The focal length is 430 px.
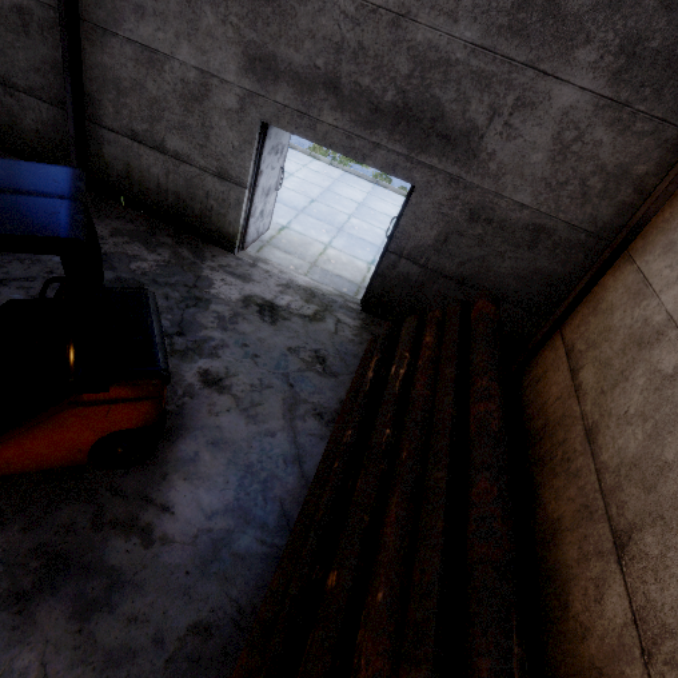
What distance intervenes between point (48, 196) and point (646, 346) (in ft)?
17.6

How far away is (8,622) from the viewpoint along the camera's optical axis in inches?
111

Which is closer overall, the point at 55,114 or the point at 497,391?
the point at 497,391

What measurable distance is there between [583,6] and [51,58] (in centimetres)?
714

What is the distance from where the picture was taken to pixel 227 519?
3.90 meters

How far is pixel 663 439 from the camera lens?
3.69 metres

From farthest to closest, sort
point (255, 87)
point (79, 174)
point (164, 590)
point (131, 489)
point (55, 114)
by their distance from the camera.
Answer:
1. point (55, 114)
2. point (255, 87)
3. point (131, 489)
4. point (164, 590)
5. point (79, 174)

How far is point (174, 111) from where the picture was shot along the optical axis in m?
6.38

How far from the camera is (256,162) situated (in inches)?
261

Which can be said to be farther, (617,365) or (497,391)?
(617,365)

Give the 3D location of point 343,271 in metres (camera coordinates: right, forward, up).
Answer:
(0.07, 8.43, 1.30)

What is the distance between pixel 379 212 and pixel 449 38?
20.7ft

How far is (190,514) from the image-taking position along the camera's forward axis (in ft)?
12.5

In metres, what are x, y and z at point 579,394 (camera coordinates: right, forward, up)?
(2.85, 5.19, -0.67)

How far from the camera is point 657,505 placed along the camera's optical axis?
3.44 m

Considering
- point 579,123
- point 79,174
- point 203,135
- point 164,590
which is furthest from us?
point 203,135

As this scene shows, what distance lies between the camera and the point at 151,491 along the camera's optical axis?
3.86 meters

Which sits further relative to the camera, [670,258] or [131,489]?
[670,258]

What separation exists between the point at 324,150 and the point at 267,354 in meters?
9.40

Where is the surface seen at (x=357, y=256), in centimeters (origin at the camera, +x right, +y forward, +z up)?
(36, 909, 171)

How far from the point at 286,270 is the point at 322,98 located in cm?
279

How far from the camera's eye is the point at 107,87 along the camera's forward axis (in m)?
6.45

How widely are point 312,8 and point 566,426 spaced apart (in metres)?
5.84
